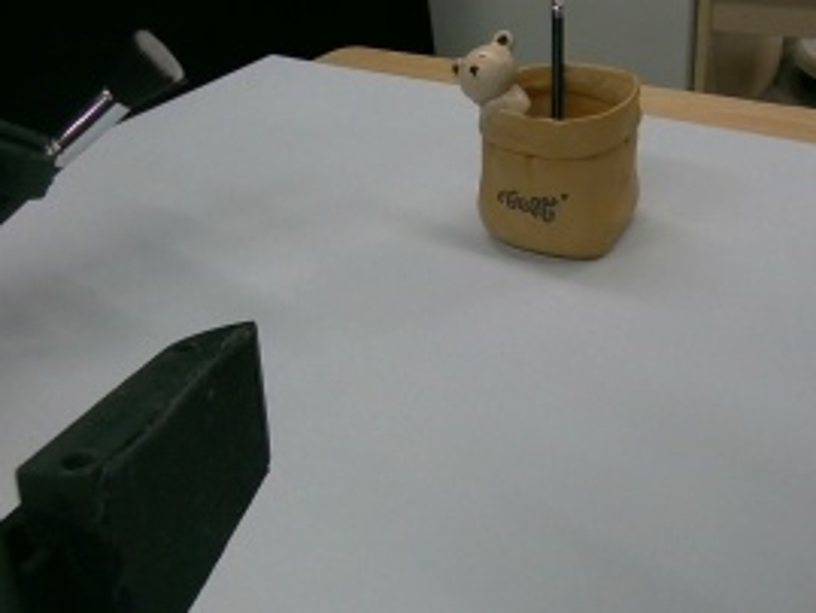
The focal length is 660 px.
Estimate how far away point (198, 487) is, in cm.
7.6
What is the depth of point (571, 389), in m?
0.27
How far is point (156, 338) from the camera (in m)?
0.33
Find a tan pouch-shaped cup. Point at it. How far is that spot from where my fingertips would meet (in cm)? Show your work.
Where the fingertips would meet: at (538, 347), depth ≈ 11.2 cm
Tan pouch-shaped cup: at (556, 174), depth ≈ 30.6 cm
Ahead = object depth - fingertip depth = 30.6 - 11.2 = 19.4 cm
Right of the fingertips ≈ 2.4 cm
Down from the fingertips ≈ -6.9 cm
Distance = √(ahead² + right² + down²) = √(19.4² + 2.4² + (-6.9)²) = 20.7 cm
